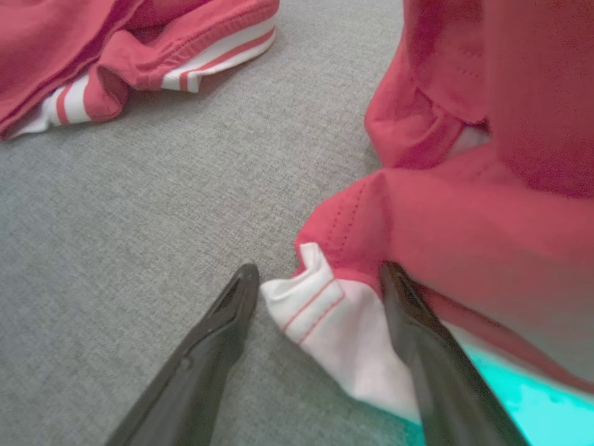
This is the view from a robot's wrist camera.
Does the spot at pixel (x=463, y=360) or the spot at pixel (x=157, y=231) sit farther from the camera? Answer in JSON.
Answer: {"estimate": "spot at pixel (x=157, y=231)"}
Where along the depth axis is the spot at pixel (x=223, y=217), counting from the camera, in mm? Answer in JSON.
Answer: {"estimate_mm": 116}
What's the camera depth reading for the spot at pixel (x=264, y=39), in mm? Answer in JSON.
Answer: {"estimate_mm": 176}
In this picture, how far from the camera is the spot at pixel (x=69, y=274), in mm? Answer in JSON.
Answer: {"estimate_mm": 113}
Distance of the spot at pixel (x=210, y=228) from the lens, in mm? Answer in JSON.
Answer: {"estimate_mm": 114}
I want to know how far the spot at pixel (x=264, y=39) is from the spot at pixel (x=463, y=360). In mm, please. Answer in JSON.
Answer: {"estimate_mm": 181}
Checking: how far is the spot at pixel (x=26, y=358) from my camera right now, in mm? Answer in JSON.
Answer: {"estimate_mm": 99}
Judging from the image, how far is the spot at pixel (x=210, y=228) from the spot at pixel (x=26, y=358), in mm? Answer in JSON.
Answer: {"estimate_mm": 73}
